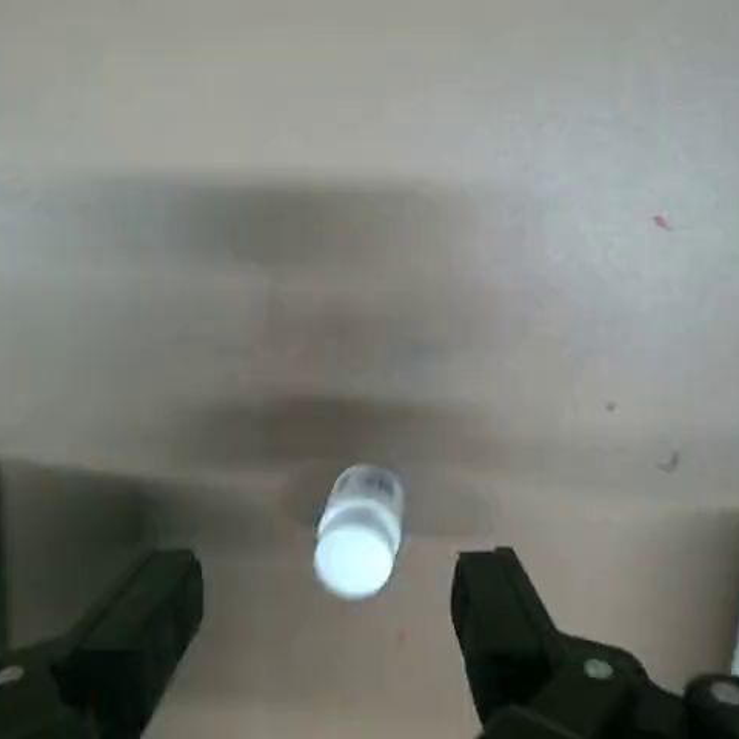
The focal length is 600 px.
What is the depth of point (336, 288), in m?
0.272
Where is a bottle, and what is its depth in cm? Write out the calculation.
Pixel: (359, 527)
Opposite edges: (317, 527), (401, 537)
Span in pixels = sqrt((401 - 317)^2 + (537 - 527)^2) = 85 px
Physical span ≈ 3.4 cm
Depth = focal length * physical span / span in pixels = 600 * 3.4 / 85 = 24.0 cm
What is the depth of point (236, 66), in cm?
25.2
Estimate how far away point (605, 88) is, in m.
0.240
